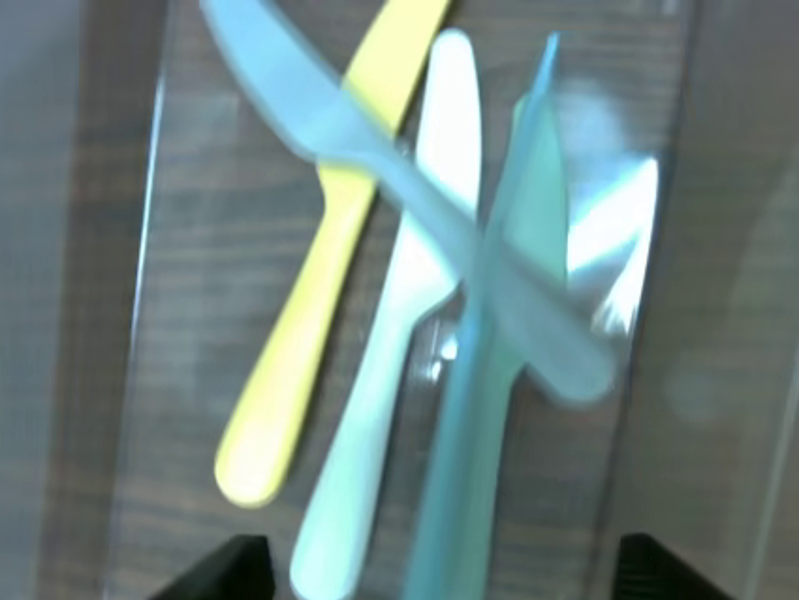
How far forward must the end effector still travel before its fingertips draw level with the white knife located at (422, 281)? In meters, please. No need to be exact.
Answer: 0.10 meters from the fingertips.
